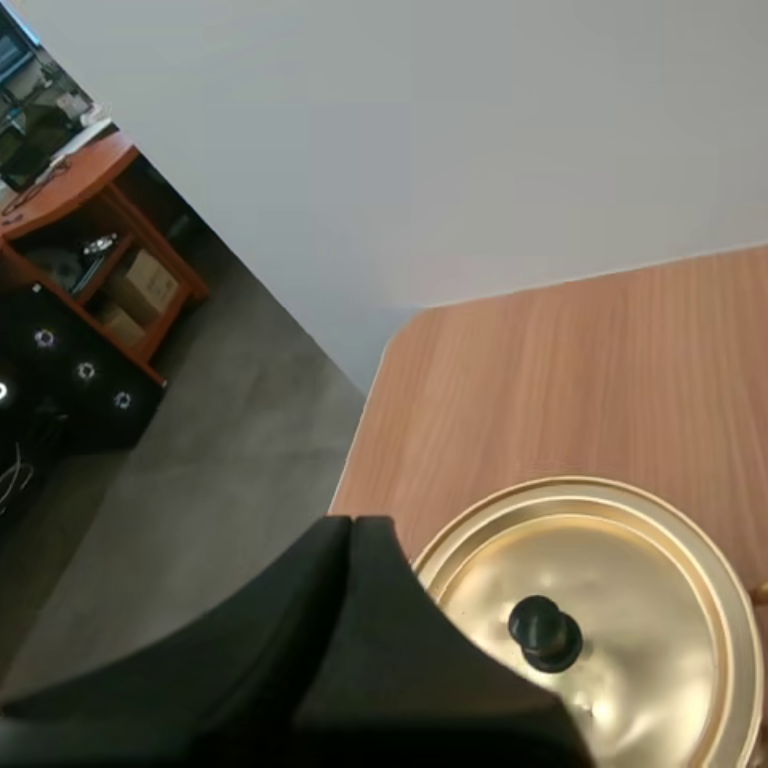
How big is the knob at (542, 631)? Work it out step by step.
True size ≈ 3.5 cm
Edges: (516, 605), (573, 663)
Size in pixels = √((573 - 516)² + (663 - 605)²) = 81 px
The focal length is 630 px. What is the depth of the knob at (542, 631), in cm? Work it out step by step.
Distance = focal length · true size / size in pixels = 630 · 3.5 / 81 = 27.2 cm
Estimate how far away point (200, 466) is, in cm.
181.1
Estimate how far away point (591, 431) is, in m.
0.427
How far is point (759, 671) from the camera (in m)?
0.235
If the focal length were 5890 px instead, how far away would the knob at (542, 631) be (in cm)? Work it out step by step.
Distance = focal length · true size / size in pixels = 5890 · 3.5 / 81 = 254.5 cm
